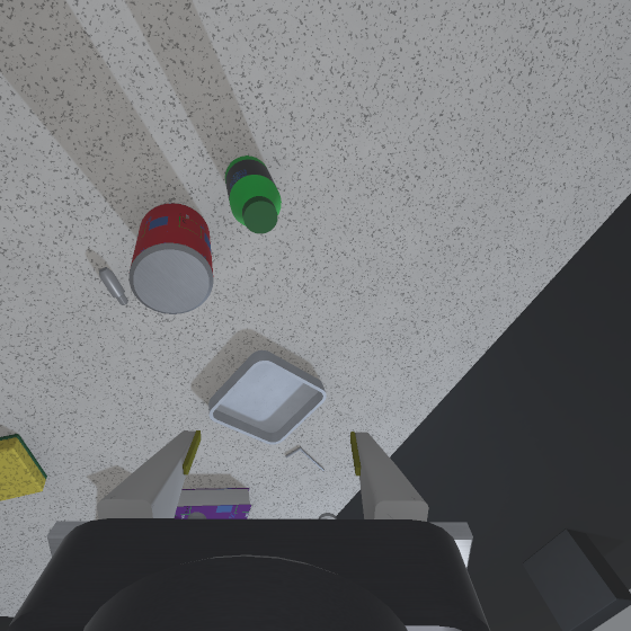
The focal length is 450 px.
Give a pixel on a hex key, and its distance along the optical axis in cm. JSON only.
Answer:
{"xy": [307, 454], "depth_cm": 75.1}

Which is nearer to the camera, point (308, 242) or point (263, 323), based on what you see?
point (308, 242)

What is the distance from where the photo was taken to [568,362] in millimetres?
1959

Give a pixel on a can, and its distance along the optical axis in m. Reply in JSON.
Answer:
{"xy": [172, 260], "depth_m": 0.398}

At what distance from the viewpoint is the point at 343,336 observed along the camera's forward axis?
2.076ft

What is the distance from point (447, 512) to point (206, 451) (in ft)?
6.988

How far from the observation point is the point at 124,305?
0.532 metres

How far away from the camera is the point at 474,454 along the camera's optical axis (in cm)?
219.0

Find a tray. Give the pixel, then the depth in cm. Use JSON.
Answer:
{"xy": [266, 398], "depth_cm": 66.1}

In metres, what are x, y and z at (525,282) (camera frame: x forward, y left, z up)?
(0.654, -0.306, 0.048)

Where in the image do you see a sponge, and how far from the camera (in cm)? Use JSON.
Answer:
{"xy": [18, 469], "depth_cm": 59.8}

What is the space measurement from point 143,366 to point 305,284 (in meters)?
0.237

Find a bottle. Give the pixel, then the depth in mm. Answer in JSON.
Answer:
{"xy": [252, 194], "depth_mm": 396}

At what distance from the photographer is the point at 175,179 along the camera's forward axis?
1.530ft

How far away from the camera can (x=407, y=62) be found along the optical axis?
455 mm

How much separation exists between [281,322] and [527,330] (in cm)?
149.2

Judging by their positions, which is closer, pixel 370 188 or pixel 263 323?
pixel 370 188

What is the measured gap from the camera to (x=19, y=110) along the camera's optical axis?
40.4 centimetres

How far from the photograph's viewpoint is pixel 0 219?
449mm

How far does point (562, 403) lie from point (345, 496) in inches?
66.59

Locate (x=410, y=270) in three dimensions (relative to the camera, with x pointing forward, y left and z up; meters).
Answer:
(0.597, -0.126, 0.059)

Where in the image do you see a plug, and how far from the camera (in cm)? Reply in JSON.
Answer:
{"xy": [113, 285], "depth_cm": 49.9}

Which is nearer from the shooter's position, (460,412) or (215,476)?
(215,476)
